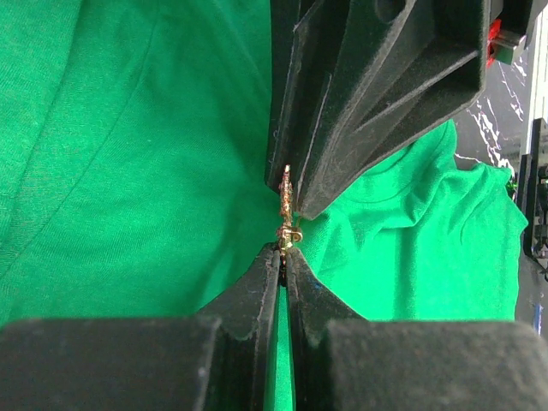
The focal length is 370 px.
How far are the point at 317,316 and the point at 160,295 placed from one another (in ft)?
0.321

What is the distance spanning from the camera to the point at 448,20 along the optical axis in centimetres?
11.1

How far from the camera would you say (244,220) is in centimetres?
18.2

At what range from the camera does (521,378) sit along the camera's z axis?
0.097 ft

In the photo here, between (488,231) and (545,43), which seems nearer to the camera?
(488,231)

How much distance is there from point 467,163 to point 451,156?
8.4 cm

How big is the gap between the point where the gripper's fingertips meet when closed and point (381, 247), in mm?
121

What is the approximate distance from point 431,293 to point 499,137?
0.230 meters

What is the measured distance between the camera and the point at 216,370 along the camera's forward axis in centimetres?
3.7

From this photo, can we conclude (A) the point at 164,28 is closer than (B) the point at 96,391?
No

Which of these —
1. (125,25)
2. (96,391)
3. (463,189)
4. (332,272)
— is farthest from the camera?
(463,189)

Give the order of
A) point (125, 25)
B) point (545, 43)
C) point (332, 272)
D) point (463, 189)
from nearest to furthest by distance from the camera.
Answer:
point (125, 25) < point (332, 272) < point (463, 189) < point (545, 43)

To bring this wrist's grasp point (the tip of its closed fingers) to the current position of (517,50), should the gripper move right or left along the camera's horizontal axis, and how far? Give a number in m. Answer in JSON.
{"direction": "right", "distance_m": 0.081}

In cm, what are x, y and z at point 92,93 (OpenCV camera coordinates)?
(-7.0, -4.4, 14.7)

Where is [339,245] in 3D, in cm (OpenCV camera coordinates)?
(3.9, 2.4, 21.8)

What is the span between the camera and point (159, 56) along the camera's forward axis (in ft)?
0.535

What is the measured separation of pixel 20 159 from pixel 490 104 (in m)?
0.428

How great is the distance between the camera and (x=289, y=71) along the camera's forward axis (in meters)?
0.121

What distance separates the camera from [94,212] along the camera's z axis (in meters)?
0.143

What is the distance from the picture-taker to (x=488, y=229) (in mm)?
355

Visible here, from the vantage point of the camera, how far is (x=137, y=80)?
0.157 meters

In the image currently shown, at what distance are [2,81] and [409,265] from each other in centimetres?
24.3

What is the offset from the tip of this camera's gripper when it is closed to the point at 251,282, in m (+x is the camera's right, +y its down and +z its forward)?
(-0.009, 0.002, -0.048)

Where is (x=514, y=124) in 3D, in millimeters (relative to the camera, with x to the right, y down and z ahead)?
(292, -98, 436)

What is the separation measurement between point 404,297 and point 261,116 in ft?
0.525

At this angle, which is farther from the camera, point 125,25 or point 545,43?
point 545,43

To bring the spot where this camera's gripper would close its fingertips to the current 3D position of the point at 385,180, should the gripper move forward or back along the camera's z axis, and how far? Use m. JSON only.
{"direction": "forward", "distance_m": 0.110}
